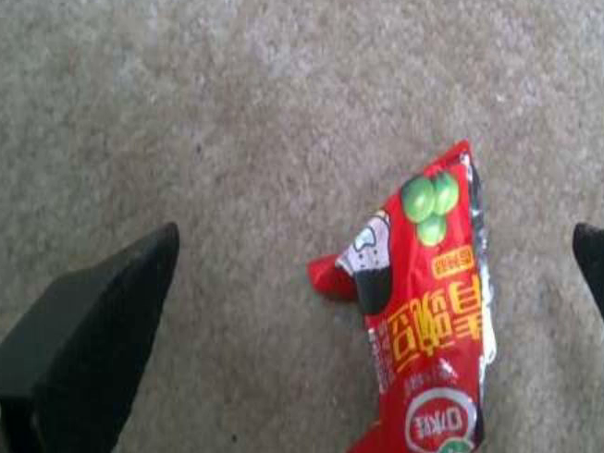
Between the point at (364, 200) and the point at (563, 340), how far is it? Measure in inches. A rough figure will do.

Around 3in, point to point.

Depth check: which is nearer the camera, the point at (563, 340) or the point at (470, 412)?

The point at (470, 412) is closer.

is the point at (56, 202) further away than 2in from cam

yes

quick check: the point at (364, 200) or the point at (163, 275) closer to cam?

The nearer one is the point at (163, 275).

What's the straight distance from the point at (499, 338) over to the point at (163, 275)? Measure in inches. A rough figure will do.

Estimated: 4in.

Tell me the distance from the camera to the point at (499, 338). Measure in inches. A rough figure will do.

The camera is 5in from the point at (499, 338).

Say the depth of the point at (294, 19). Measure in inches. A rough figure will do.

About 6in from the camera.

